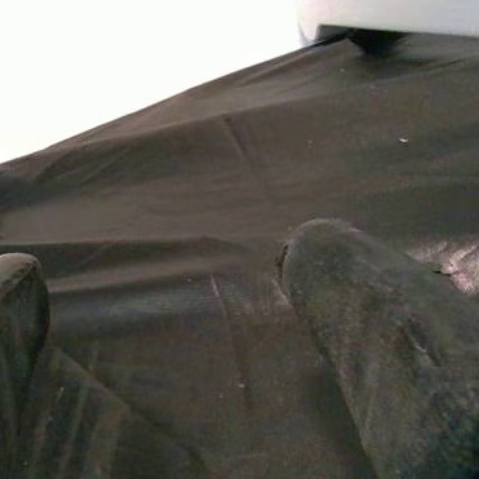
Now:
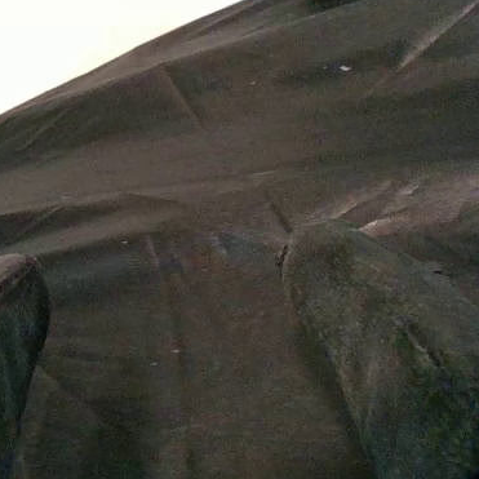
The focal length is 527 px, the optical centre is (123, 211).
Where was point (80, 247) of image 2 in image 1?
[144, 281]
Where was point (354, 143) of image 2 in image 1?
[409, 205]
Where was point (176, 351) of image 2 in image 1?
[240, 386]
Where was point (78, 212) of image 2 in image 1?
[140, 248]
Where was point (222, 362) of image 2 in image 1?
[285, 398]
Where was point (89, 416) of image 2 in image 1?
[160, 438]
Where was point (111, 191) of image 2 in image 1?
[172, 231]
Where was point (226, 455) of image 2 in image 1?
out of view
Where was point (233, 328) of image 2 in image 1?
[294, 369]
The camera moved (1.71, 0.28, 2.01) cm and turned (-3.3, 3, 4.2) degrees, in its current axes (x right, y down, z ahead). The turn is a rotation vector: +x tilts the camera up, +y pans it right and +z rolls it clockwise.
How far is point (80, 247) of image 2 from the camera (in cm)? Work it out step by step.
In image 1: (144, 281)
Lens distortion: small
Corrected for the turn = (144, 281) rotated by (3.3, -3, -4.2) degrees = (120, 250)
Disparity in x = 120 − 80 = 40 px
Pixels from centre = 120 − 123 = -3 px
Depth = (focal length × move right − pixels from centre × move ahead) / disparity = (527 × 1.71 − (-3) × 2.01) / 40 = (901.17 − (-6.03)) / 40 = 907.2 / 40 = 22.7 cm
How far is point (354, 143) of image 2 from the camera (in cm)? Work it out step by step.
In image 1: (409, 205)
Lens distortion: small
Corrected for the turn = (409, 205) rotated by (3.3, -3, -4.2) degrees = (373, 156)
Disparity in x = 373 − 354 = 19 px
Pixels from centre = 373 − 123 = 250 px
Depth = (focal length × move right − pixels from centre × move ahead) / disparity = (527 × 1.71 − 250 × 2.01) / 19 = (901.17 − 502.5) / 19 = 398.67 / 19 = 21.0 cm
